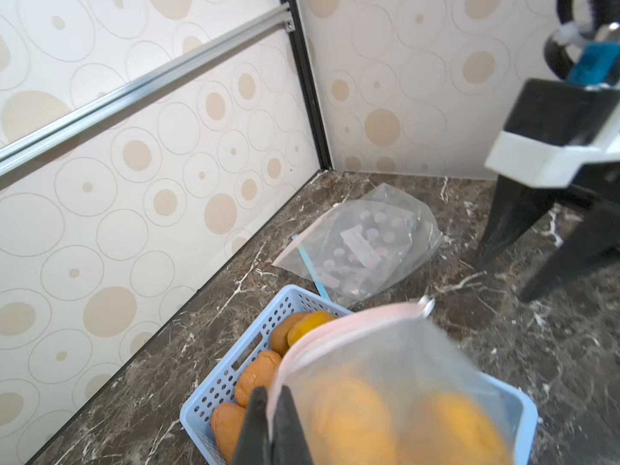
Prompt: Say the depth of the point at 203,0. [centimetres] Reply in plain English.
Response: Estimated at 60.4 cm.

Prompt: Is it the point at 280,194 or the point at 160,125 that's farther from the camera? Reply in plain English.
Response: That's the point at 280,194.

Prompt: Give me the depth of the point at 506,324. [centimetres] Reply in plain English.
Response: 45.5 cm.

